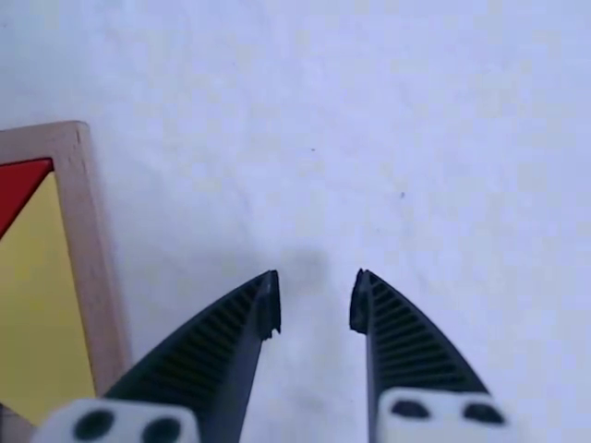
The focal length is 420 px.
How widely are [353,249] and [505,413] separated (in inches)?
2.79

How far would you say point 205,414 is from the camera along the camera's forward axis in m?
0.082

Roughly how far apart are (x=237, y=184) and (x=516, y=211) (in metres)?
0.092

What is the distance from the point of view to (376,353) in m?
0.092

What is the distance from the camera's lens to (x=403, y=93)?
133 mm

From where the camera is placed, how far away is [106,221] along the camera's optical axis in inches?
5.21

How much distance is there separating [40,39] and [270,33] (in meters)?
0.070

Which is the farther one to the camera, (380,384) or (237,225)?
(237,225)

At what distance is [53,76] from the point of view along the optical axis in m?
0.129

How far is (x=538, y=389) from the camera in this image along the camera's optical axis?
0.476 feet

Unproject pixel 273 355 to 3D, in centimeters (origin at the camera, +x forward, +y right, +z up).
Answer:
(14.1, -1.1, -4.5)

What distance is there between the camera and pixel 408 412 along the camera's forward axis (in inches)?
2.89

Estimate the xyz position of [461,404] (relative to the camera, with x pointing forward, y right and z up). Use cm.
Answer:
(7.6, 2.8, -3.3)

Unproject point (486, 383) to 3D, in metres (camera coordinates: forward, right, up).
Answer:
(0.145, 0.062, -0.056)

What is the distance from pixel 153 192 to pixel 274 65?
0.182 feet

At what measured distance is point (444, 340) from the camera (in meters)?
0.096

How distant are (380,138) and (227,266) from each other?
0.065 meters

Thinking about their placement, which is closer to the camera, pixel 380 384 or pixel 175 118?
pixel 380 384

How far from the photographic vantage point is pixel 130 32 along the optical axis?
12.8 centimetres

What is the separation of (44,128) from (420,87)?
11.5 centimetres

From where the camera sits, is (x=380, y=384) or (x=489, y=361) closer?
(x=380, y=384)
